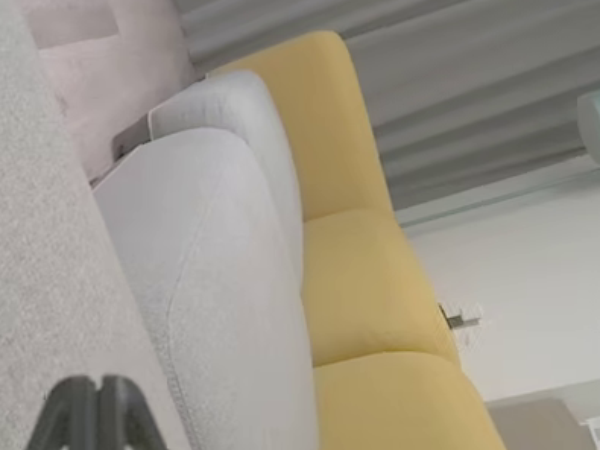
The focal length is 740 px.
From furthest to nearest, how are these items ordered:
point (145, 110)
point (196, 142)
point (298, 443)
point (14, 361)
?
point (145, 110), point (196, 142), point (298, 443), point (14, 361)

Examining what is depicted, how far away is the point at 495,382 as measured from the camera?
2116 millimetres

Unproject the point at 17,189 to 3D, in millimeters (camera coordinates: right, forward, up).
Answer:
(-112, 288, 17)

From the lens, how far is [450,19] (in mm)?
3679

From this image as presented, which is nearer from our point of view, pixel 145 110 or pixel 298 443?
pixel 298 443

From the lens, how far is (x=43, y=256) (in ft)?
0.950

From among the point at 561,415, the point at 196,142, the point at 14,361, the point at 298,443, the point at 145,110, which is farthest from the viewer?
the point at 145,110

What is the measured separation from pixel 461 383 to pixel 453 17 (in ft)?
7.786

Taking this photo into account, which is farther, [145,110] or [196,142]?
[145,110]

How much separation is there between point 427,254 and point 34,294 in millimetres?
2999

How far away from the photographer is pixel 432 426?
1.440m

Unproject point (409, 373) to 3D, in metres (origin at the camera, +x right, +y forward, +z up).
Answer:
(0.226, 1.657, -0.315)

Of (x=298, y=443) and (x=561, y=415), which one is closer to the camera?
(x=298, y=443)

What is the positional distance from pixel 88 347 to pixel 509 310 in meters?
2.336

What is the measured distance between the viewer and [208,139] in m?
1.451

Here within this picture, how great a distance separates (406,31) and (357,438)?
2.587 m

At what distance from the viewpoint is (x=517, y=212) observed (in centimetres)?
340.4

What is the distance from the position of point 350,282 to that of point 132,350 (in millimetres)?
1838

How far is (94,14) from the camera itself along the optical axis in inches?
79.73

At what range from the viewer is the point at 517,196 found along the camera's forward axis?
3604 millimetres

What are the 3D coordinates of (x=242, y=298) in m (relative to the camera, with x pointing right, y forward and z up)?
(-0.066, 0.879, -0.084)

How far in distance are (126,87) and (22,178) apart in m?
1.966

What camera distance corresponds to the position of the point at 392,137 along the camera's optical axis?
150.20 inches
